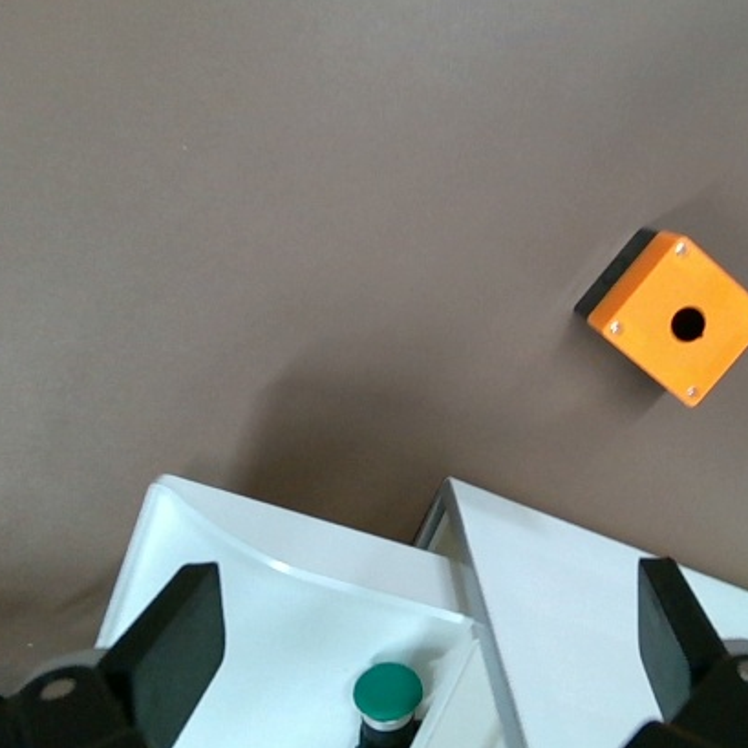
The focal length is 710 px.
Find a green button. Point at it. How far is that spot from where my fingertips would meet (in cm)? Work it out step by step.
Where the fingertips would meet: pixel (429, 573), depth ≈ 16.4 cm
Green button: pixel (388, 692), depth ≈ 34.1 cm
Ahead = object depth - fingertip depth = 34.1 - 16.4 = 17.7 cm
Right of the fingertips ≈ -3.2 cm
Down from the fingertips ≈ 12.3 cm
Total distance = sqrt(ahead^2 + right^2 + down^2) = sqrt(17.7^2 + (-3.2)^2 + 12.3^2) = 21.8 cm
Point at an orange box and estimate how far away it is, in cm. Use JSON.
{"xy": [668, 308], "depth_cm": 40.4}
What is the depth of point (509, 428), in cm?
47.5
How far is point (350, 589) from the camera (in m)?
0.322
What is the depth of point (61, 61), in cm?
39.1
